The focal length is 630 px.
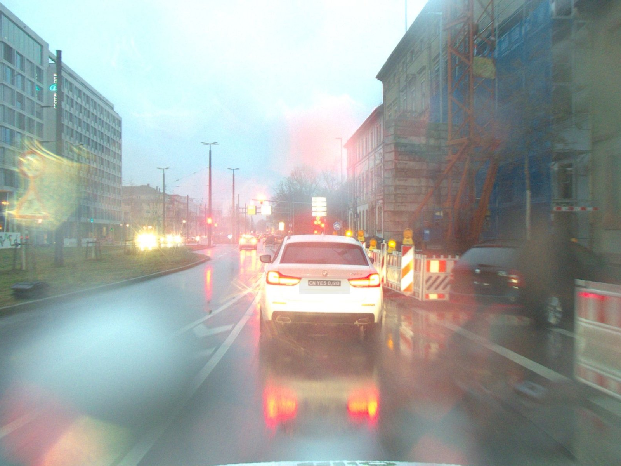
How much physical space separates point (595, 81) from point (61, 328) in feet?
57.3

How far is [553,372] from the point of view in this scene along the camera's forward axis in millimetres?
7164

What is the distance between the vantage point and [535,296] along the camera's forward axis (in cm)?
1040

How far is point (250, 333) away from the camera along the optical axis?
805cm

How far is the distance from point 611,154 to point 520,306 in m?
11.3

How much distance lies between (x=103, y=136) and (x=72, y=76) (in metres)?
1.27

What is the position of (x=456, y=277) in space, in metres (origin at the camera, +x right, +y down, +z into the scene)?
(2.68, 0.78, 11.47)

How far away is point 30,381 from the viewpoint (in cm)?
1270

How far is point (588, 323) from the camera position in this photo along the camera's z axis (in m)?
6.10

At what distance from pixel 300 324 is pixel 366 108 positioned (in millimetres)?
7449

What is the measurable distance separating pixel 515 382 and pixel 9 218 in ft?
33.1

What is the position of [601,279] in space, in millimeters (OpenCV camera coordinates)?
(2616, 392, 5615)

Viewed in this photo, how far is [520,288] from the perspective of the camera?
10.5m

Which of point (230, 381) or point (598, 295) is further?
point (230, 381)

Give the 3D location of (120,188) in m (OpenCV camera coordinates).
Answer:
(-3.99, -0.89, 13.19)

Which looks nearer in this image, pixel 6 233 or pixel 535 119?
pixel 6 233

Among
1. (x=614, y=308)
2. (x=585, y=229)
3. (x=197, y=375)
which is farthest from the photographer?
(x=585, y=229)

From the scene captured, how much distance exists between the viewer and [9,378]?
495 inches

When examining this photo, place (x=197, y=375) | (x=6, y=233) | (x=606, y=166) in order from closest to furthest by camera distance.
(x=197, y=375), (x=6, y=233), (x=606, y=166)

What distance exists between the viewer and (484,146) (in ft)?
65.4

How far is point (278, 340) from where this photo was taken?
26.7 feet

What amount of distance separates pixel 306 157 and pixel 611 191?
5823cm

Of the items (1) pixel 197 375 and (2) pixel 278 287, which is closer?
(1) pixel 197 375
